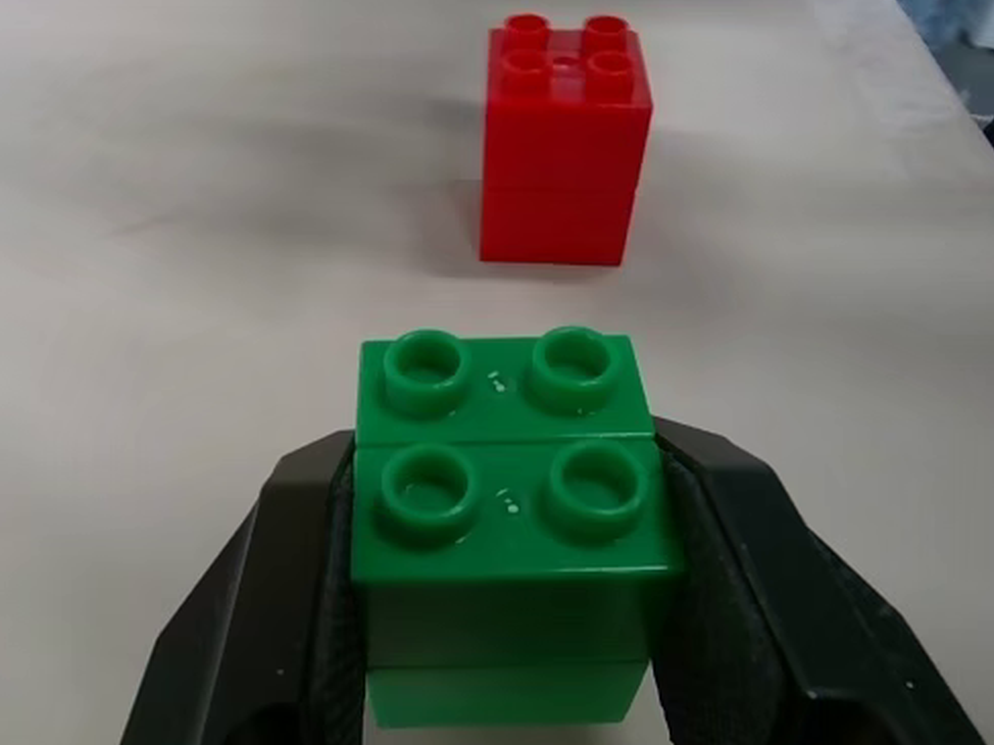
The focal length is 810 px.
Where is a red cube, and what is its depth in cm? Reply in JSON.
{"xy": [564, 111], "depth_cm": 15.7}
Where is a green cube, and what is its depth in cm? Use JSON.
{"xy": [509, 529], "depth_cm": 7.7}
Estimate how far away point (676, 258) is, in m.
0.182
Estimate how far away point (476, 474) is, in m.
0.078
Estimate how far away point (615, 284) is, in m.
0.177
